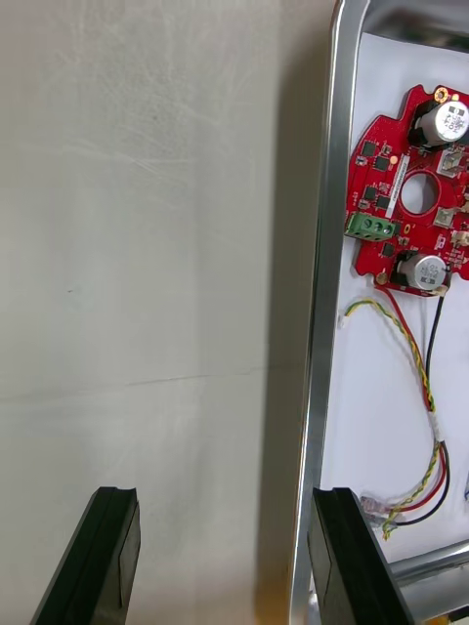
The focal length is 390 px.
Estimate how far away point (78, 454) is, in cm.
16.9
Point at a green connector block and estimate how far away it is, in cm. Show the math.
Pixel: (365, 227)
Edges: (367, 239), (374, 216)
Apparent size = sqrt((374 - 367)**2 + (239 - 216)**2) = 24 px
Real size ~ 1.1 cm
Depth = focal length * real size / apparent size = 390 * 1.1 / 24 = 17.9 cm
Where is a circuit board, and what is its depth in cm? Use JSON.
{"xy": [380, 166], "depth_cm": 16.5}
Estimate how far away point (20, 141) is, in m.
0.132
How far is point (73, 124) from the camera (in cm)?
13.6
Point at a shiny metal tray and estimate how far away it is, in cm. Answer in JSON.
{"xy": [429, 584], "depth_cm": 23.5}
